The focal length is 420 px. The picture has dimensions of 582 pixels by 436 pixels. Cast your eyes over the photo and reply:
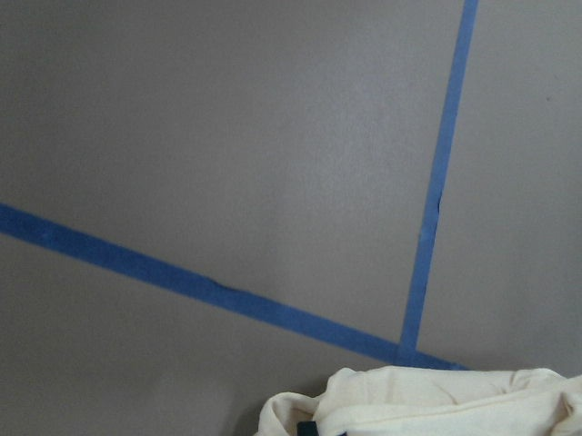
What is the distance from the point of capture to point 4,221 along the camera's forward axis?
0.159 m

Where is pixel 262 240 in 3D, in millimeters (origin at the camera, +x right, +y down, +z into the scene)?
(-13, 9, 195)

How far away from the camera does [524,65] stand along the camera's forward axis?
289mm

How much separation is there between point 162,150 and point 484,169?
0.186 m

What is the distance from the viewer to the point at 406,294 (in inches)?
8.52

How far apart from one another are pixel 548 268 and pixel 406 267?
0.342ft

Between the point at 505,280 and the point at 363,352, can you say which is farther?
the point at 505,280

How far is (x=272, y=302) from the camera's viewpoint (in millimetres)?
190

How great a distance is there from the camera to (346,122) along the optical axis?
0.226 meters

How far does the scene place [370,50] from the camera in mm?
241

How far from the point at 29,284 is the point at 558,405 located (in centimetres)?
25.1

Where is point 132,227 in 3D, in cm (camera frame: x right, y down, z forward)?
(-6.6, 0.3, 17.5)

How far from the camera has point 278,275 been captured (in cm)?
19.4

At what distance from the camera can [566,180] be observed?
281 mm

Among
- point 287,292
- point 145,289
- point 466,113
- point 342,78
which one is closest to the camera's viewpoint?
point 145,289

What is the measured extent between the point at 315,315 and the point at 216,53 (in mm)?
134

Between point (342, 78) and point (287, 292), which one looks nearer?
point (287, 292)

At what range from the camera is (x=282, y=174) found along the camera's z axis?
205mm

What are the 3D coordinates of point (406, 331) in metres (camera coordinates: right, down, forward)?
(0.058, 0.056, 0.212)

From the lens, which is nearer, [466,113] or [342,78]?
[342,78]

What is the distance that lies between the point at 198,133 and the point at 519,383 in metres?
0.205

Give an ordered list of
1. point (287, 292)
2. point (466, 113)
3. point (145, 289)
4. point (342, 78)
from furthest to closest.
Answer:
point (466, 113), point (342, 78), point (287, 292), point (145, 289)

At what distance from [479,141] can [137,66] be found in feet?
0.649
